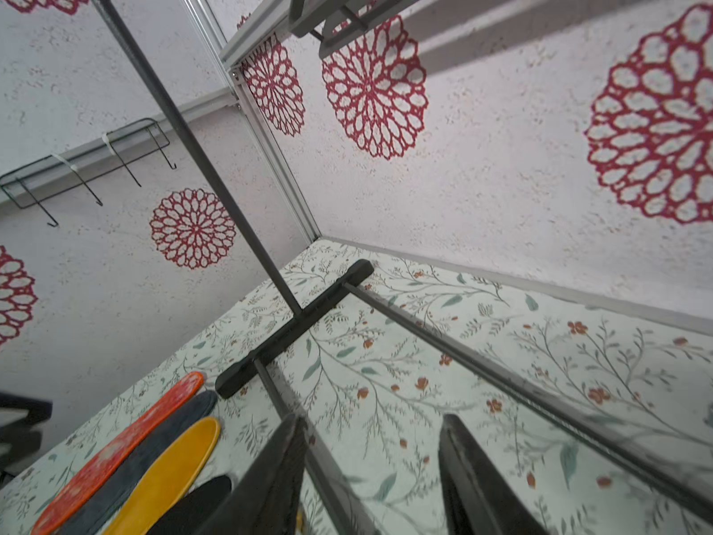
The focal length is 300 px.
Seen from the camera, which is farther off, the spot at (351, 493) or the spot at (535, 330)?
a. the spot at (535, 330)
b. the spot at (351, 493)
a. the spot at (535, 330)
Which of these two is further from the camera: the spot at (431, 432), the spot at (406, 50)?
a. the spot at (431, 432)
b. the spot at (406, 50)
b. the spot at (406, 50)
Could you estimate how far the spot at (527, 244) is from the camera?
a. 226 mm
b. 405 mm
b. 405 mm
